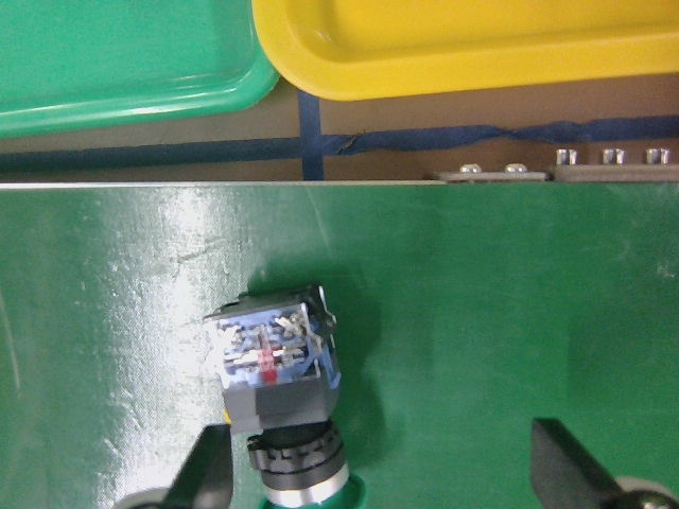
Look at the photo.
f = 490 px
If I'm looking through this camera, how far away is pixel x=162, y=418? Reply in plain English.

Somewhere near 18.9 centimeters.

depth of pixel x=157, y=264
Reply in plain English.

About 17.6 centimeters from the camera.

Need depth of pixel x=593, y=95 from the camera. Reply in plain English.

Close to 21.4 centimeters.

